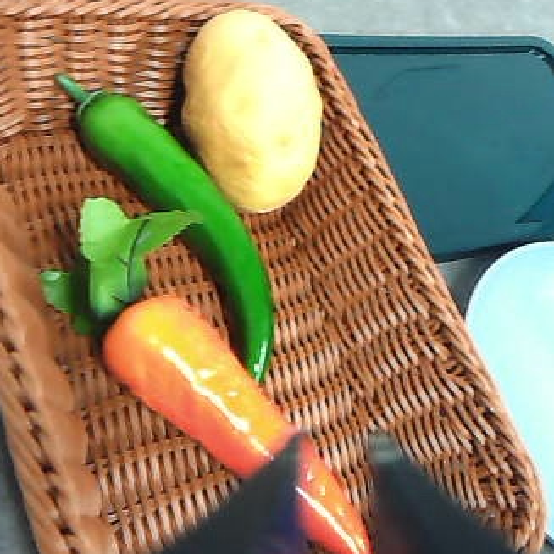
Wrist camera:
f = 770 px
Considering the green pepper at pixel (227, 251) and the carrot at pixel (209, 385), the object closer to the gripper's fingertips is the carrot.
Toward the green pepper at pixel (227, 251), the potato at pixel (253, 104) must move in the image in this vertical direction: down.
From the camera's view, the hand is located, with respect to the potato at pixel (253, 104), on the right.
